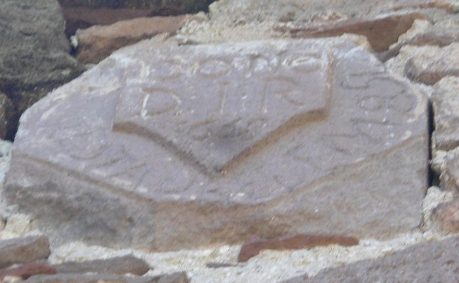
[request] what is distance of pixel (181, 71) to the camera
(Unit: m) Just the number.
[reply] 1.84
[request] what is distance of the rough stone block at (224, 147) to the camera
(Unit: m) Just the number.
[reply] 1.69
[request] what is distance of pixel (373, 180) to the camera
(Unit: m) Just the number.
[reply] 1.65
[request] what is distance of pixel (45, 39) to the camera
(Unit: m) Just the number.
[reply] 2.10
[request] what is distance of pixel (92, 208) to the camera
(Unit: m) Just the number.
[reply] 1.66
